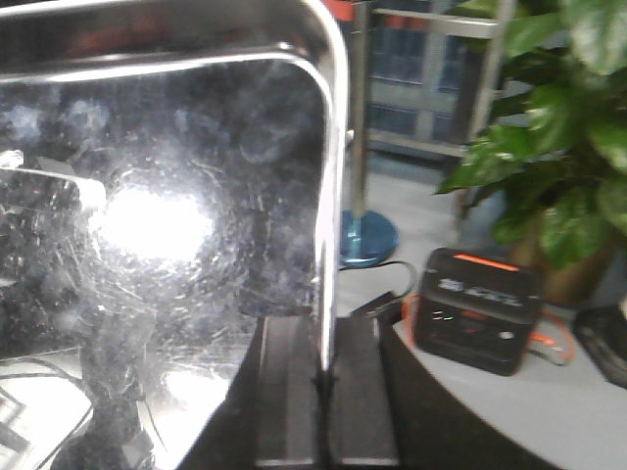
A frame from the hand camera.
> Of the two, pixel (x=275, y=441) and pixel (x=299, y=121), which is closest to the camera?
pixel (x=275, y=441)
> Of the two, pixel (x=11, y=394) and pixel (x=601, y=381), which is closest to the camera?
pixel (x=11, y=394)
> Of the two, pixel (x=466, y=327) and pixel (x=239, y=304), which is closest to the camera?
pixel (x=239, y=304)
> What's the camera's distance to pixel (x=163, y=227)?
~18.2 centimetres
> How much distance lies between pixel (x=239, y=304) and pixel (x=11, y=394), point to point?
~10.0 centimetres
